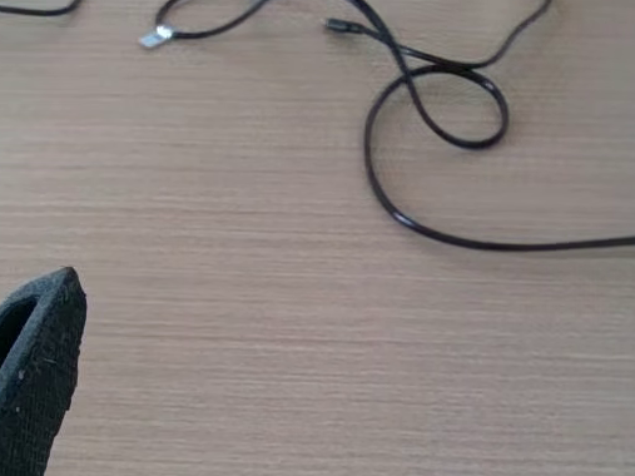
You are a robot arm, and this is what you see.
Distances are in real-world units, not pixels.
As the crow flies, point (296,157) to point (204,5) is 13.5 cm.
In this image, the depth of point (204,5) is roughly 46.9 cm.
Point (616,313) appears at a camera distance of 32.5 cm.
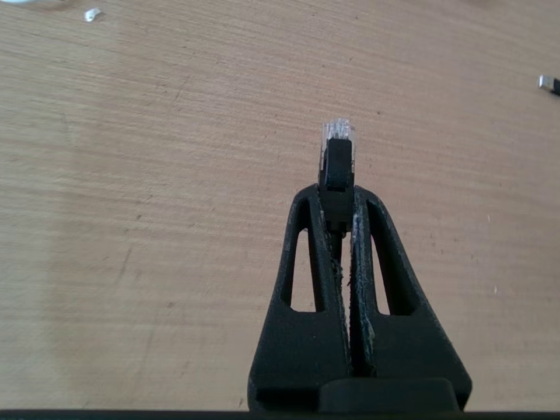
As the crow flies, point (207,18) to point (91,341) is 21.2 cm.
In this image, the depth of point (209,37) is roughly 25.6 cm.
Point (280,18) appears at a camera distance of 27.2 cm.
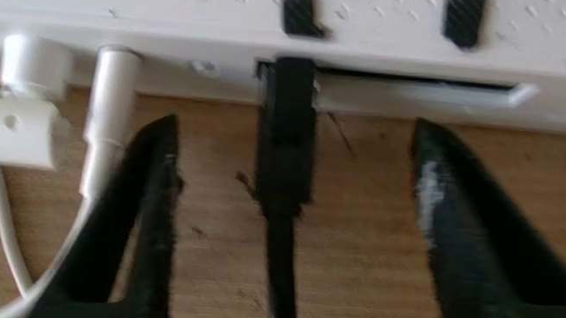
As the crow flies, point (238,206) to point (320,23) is 4.7 cm.
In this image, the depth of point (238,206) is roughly 12.8 cm.
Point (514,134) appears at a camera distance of 13.8 cm.
